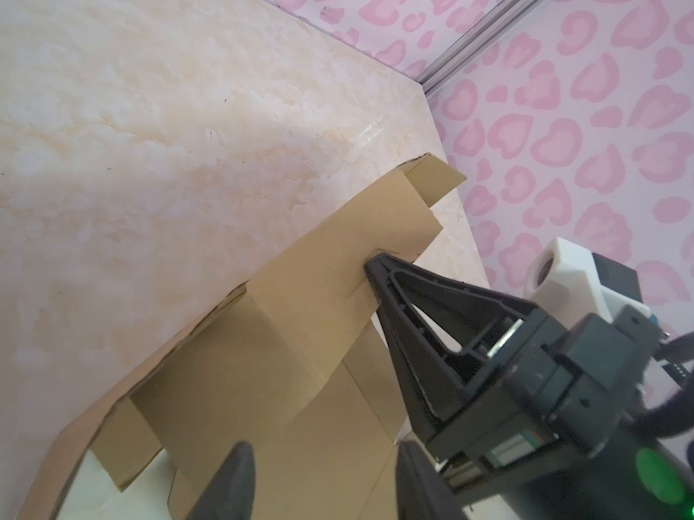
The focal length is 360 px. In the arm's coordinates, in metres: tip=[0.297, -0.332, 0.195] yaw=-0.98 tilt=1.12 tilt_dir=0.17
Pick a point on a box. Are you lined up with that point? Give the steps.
Box: at (274, 373)
Going straight down, the gripper lands at: (123, 469)
Gap right in the picture ≈ 0.010 m
Gap up in the picture ≈ 0.029 m
Picture right, in the arm's axes = (cos(yaw), sin(yaw)) = (cos(-0.98), sin(-0.98)) = (0.557, -0.830)
Picture up, in the arm's axes = (-sin(yaw), cos(yaw)) = (0.830, 0.557)
Move = gap right × picture right + gap up × picture up = 0.010 × (0.557, -0.830) + 0.029 × (0.830, 0.557) = (0.030, 0.008) m
New position = tip + move = (0.297, -0.332) + (0.030, 0.008) = (0.327, -0.324) m
Distance to move = √(0.030² + 0.008²) = 0.031 m
Lined up (within 0.02 m)? 0.031 ≥ 0.02, so no
